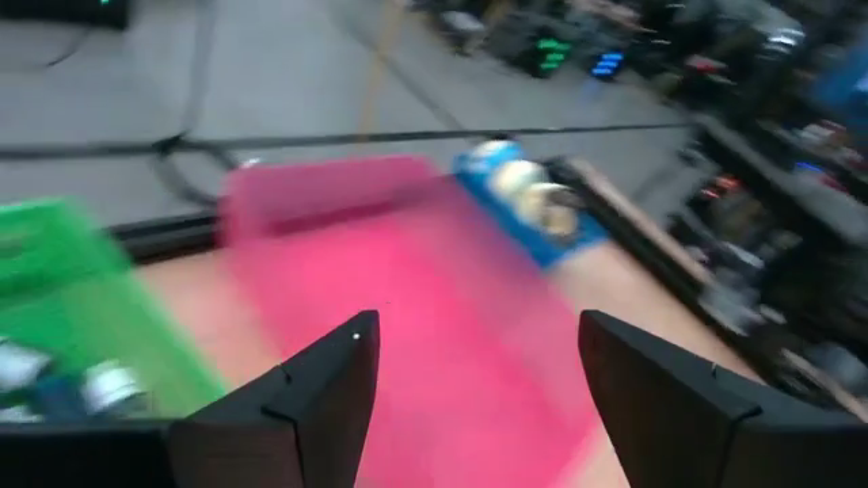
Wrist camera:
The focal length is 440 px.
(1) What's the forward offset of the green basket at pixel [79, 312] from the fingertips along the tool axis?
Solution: 0.103 m
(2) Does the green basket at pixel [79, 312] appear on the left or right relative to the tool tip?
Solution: left
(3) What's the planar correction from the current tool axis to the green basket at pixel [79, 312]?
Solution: left 0.196 m, then down 0.052 m
